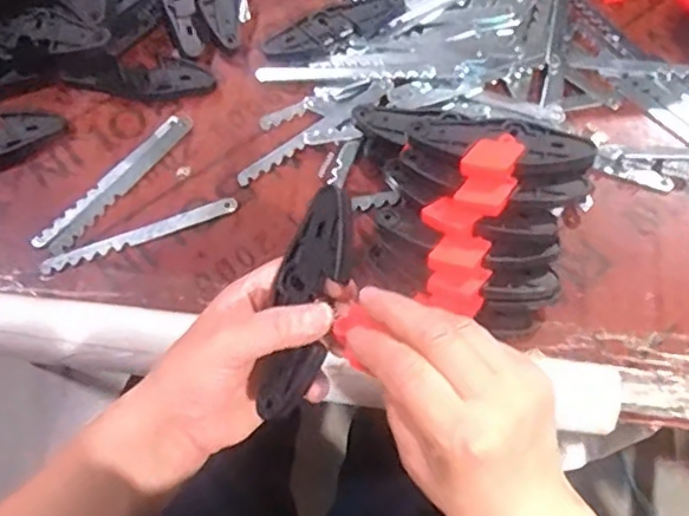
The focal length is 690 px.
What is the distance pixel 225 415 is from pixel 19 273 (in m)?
0.245

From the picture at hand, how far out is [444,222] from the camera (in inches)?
18.45

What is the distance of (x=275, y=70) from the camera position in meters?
0.587

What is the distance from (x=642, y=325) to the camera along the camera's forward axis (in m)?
0.483

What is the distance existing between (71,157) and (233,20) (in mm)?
178

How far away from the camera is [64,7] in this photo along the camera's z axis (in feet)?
1.912

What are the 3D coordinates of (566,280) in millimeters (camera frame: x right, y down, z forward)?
(162, 16, 499)

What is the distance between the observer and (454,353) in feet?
1.013

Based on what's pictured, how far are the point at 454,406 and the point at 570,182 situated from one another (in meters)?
0.221

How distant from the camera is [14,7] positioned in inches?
22.84

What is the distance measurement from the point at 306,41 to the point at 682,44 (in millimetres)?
325

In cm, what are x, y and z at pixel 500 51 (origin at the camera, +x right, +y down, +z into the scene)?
(13.0, -17.2, 57.3)

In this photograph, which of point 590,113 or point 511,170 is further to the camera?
point 590,113

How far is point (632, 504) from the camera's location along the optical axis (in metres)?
1.073

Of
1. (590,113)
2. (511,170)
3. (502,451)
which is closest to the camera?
(502,451)

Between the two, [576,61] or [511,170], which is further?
[576,61]

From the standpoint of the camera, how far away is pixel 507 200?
45.9 centimetres

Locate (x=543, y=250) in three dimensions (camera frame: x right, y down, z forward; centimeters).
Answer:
(13.5, -0.5, 46.6)

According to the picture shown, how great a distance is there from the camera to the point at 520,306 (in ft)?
1.556

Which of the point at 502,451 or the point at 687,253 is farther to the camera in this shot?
the point at 687,253

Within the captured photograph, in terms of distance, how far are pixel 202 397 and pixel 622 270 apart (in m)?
0.316

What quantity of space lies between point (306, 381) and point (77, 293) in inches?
9.43

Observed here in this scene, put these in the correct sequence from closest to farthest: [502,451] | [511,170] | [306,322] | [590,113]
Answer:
[502,451] < [306,322] < [511,170] < [590,113]
